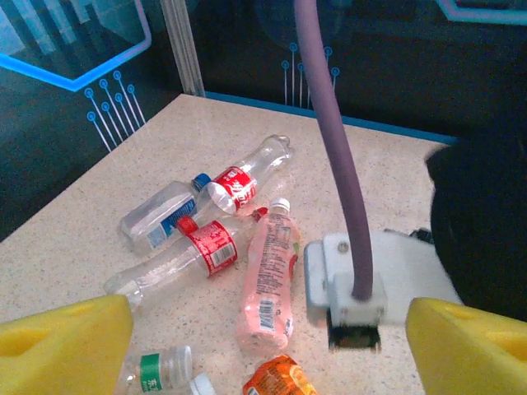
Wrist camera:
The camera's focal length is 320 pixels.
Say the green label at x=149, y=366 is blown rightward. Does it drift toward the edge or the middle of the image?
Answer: The middle
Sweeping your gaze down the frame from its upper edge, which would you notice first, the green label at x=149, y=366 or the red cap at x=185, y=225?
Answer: The red cap
